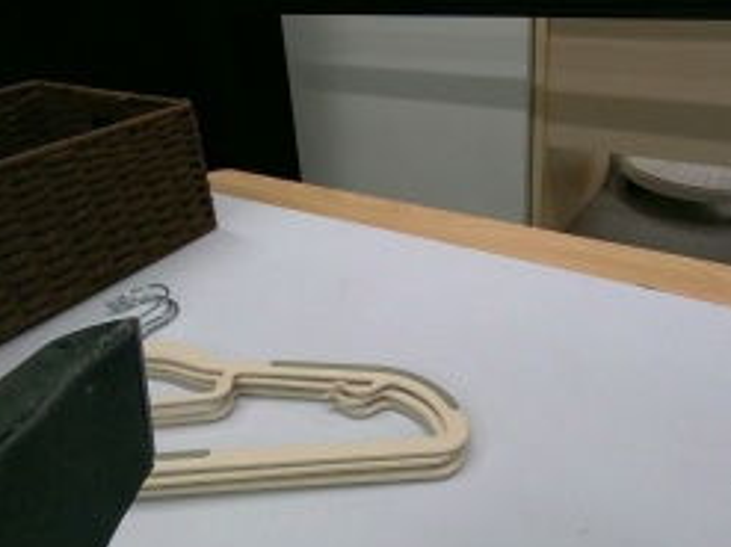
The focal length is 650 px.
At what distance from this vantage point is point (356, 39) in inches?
64.31

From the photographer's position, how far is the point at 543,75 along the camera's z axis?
59.19 inches

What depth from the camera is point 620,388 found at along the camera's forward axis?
36.2 cm

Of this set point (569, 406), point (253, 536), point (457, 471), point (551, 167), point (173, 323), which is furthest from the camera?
point (551, 167)

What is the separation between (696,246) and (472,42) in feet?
2.638

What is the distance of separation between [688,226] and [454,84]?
0.792 metres

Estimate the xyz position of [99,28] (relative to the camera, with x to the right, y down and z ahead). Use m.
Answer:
(-0.485, -0.448, 1.206)

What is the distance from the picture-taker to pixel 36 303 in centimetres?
48.5

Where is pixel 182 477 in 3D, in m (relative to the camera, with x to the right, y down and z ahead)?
(-0.095, 0.106, 0.331)

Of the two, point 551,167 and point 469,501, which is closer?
point 469,501

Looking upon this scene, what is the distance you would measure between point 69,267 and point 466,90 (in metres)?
1.249

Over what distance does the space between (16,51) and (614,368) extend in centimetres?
110.2

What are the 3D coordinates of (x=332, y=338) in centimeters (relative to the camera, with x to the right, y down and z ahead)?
(-2.2, 4.5, 43.9)

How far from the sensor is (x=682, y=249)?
1.670 meters

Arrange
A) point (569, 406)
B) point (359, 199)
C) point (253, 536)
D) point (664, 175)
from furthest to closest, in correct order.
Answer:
1. point (664, 175)
2. point (359, 199)
3. point (569, 406)
4. point (253, 536)

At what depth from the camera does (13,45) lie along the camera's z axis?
1084 millimetres

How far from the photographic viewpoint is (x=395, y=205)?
67.1cm

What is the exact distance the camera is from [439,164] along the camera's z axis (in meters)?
1.695

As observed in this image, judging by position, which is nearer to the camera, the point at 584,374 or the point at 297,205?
the point at 584,374

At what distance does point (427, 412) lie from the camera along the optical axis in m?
0.355

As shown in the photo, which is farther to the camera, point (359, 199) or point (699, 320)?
point (359, 199)

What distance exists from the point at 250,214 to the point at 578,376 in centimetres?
37.8

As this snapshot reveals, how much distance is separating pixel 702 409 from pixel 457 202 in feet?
4.633
